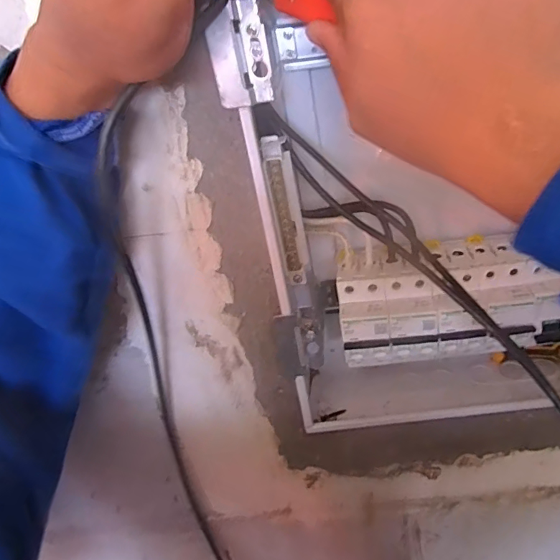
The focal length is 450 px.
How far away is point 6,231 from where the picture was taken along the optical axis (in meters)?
0.25

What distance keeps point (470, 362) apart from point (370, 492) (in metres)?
0.15

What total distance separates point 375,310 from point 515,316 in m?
0.10

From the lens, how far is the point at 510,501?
0.43 m

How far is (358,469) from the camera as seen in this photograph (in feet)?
1.41

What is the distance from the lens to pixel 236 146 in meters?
0.29

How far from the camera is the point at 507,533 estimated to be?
46.1 centimetres

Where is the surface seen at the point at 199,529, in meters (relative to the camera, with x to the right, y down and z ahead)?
(-0.073, 0.236, 0.490)

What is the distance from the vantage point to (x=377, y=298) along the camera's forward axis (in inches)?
13.64

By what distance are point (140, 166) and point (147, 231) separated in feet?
0.15

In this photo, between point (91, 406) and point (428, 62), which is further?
point (91, 406)

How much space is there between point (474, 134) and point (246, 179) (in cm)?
16.5

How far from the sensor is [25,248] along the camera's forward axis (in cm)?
25.9

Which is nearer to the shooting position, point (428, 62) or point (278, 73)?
point (428, 62)

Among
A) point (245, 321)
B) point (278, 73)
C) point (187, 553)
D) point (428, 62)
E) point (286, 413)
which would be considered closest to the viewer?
point (428, 62)

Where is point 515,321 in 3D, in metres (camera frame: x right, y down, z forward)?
(0.177, 0.030, 0.326)

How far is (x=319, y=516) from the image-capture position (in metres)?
0.47

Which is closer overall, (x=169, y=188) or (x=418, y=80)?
(x=418, y=80)

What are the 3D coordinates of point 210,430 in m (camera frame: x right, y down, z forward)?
(-0.055, 0.125, 0.423)

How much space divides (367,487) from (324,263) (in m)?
0.21

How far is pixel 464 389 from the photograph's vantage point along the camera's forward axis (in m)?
0.40

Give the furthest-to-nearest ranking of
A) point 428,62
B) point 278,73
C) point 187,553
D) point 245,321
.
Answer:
point 187,553, point 245,321, point 278,73, point 428,62

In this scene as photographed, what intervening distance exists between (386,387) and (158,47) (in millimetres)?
338
